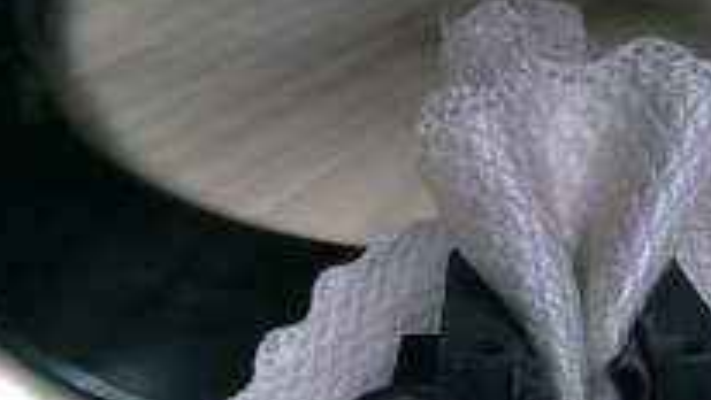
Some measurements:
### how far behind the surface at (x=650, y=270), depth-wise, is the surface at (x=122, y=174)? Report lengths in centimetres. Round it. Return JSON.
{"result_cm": 7}

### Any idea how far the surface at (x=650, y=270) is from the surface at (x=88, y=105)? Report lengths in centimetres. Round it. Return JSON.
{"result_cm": 13}

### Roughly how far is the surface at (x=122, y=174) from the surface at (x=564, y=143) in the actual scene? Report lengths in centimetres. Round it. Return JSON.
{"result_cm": 9}

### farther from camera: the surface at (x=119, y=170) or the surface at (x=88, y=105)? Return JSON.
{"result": "surface at (x=88, y=105)"}

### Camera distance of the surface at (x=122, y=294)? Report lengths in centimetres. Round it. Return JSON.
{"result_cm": 13}

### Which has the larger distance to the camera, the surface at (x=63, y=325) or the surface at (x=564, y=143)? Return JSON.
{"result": "surface at (x=63, y=325)"}

